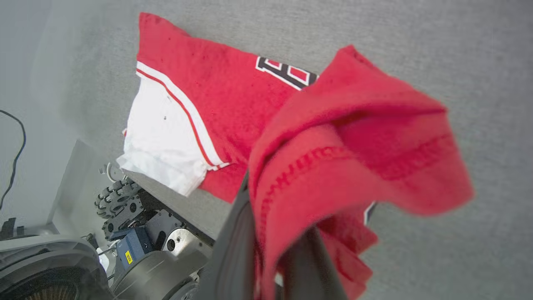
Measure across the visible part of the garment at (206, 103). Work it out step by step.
Real size ≈ 16.2 cm
Edges: (174, 190), (228, 46)
Apparent size = sqrt((228 - 174)^2 + (190 - 46)^2) = 154 px
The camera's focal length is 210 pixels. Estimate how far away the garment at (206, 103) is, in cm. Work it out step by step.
Depth = focal length * real size / apparent size = 210 * 16.2 / 154 = 22.1 cm
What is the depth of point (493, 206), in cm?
13.1
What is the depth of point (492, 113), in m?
0.135
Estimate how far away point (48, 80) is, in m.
0.356
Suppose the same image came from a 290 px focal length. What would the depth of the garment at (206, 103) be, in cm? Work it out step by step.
Depth = focal length * real size / apparent size = 290 * 16.2 / 154 = 30.5 cm
